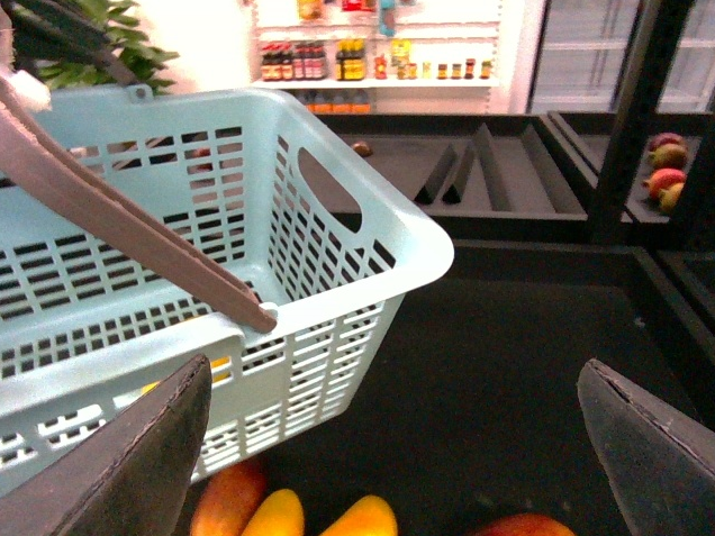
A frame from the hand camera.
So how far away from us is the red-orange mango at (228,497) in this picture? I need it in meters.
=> 0.327 meters
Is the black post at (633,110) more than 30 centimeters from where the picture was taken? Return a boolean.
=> True
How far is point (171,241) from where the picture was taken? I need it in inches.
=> 6.1 inches
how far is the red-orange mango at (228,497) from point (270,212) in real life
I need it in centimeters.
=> 25.8 centimeters
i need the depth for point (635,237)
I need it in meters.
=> 0.757 meters
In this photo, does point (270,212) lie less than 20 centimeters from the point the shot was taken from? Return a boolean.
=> False
